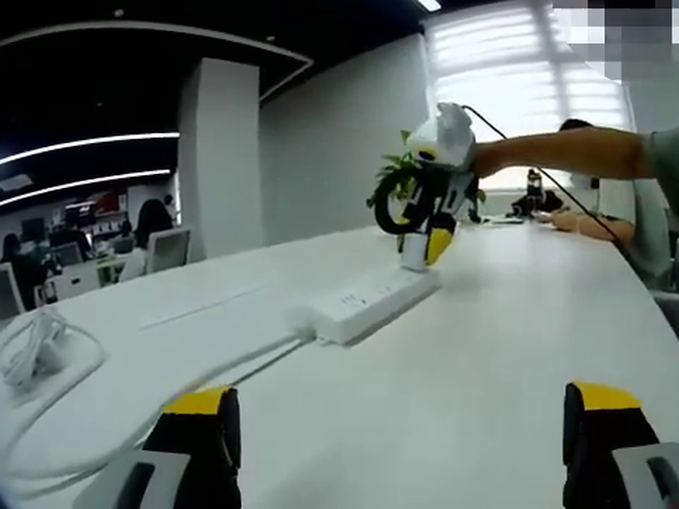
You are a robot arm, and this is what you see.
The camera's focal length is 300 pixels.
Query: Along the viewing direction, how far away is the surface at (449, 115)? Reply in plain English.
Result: That's 0.325 meters.
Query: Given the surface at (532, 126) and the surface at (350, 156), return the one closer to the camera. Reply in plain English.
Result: Going with the surface at (532, 126).
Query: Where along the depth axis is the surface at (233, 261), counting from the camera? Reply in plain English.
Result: About 0.860 meters.
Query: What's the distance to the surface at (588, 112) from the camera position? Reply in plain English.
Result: 1.427 meters, roughly.
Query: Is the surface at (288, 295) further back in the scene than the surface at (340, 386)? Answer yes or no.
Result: Yes.
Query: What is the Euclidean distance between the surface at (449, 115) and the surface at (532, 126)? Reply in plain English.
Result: approx 2.122 meters
